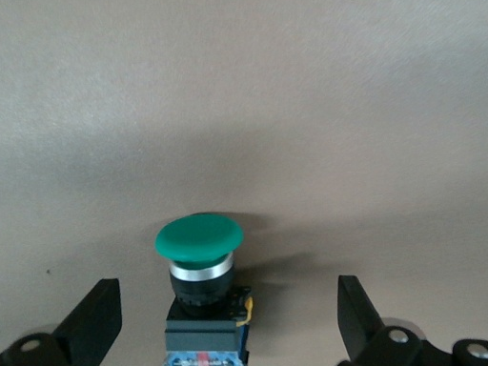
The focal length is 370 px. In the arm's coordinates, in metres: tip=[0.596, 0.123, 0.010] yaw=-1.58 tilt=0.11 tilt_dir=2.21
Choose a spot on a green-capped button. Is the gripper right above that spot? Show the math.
Green-capped button: pixel (200, 280)
Going straight down, the gripper lands at: (232, 281)
Gap right in the picture ≈ -0.012 m
Gap up in the picture ≈ 0.005 m
Picture right, in the arm's axes = (cos(yaw), sin(yaw)) = (cos(-1.58), sin(-1.58)) = (-0.009, -1.000)
Picture up, in the arm's axes = (-sin(yaw), cos(yaw)) = (1.000, -0.009)
Move = gap right · picture right + gap up · picture up = -0.012 · (-0.009, -1.000) + 0.005 · (1.000, -0.009) = (0.005, 0.012) m
Target = tip + move = (0.596, 0.123) + (0.005, 0.012) = (0.601, 0.135) m
Length of the move = √(0.005² + 0.012²) = 0.013 m
Lined up (within 0.02 m)? 0.013 < 0.02, so yes
